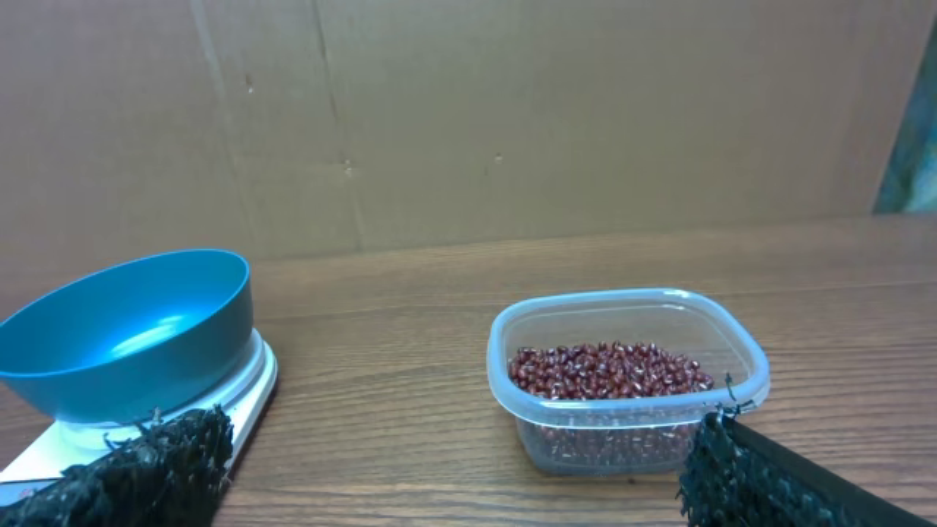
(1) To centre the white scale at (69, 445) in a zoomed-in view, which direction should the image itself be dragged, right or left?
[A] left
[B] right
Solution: [B]
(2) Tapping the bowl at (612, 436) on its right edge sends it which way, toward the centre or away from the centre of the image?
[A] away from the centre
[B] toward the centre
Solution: [B]
